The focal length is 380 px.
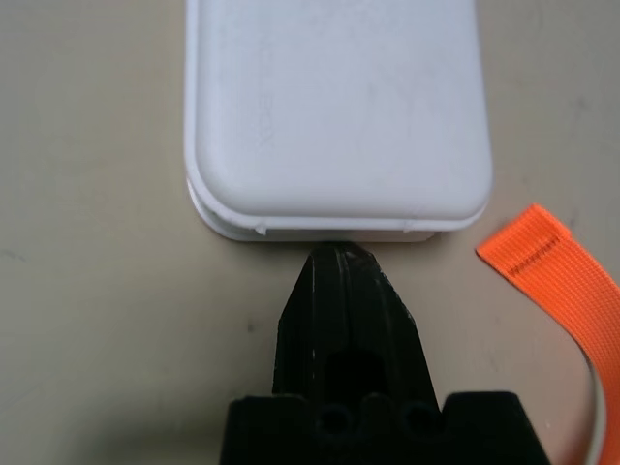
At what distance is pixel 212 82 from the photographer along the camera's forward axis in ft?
0.311

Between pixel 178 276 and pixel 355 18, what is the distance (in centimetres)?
8.8

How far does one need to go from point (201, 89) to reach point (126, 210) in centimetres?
4.3

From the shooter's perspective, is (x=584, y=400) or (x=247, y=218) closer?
(x=247, y=218)

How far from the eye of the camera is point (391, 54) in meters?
0.103

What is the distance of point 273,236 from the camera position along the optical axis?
10.4cm

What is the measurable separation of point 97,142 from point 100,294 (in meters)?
0.046

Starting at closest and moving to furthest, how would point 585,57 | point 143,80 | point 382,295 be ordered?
1. point 382,295
2. point 143,80
3. point 585,57

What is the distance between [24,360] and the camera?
0.323 ft

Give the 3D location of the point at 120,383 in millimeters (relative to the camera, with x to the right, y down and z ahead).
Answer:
(-50, 41, 103)

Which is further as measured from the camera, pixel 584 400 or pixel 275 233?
pixel 584 400

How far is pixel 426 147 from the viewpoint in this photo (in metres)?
0.100

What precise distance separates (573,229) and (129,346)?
0.562ft

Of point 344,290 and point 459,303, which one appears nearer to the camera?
point 344,290

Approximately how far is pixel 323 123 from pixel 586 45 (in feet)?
0.549

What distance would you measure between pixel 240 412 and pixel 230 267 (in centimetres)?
6.1

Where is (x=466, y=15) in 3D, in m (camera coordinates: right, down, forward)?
(0.049, -0.066, 0.114)

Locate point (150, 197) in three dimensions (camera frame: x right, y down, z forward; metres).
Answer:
(-0.047, -0.011, 0.115)

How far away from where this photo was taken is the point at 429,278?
133 millimetres

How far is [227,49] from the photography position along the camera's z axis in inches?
3.80

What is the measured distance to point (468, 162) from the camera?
104 millimetres

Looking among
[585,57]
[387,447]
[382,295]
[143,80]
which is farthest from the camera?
[585,57]

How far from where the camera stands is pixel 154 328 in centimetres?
10.8
